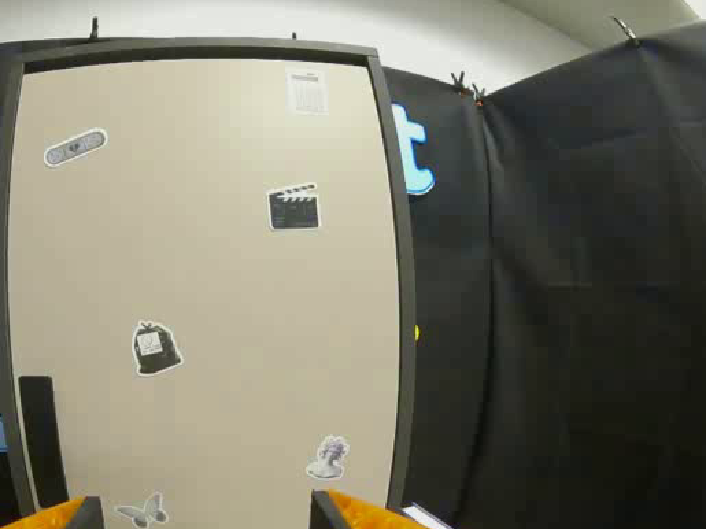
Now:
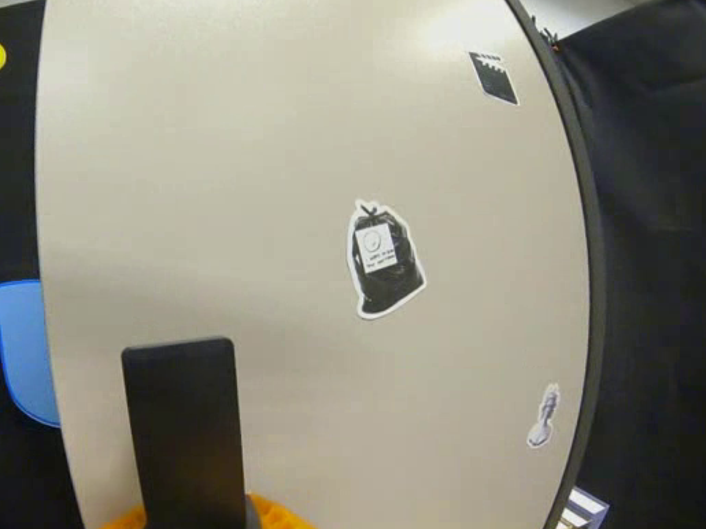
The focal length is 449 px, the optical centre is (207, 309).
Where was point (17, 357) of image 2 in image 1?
out of view
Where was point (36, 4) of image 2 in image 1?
out of view
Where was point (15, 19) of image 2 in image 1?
out of view
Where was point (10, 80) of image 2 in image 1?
out of view
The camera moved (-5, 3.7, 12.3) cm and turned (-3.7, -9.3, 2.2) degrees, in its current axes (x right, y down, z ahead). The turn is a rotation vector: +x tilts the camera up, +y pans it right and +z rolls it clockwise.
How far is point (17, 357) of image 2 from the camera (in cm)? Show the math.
In image 1: out of view, so can't triangulate
Depth ≈ 69.1 cm
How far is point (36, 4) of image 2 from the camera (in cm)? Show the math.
In image 1: out of view, so can't triangulate
Depth ≈ 67.7 cm
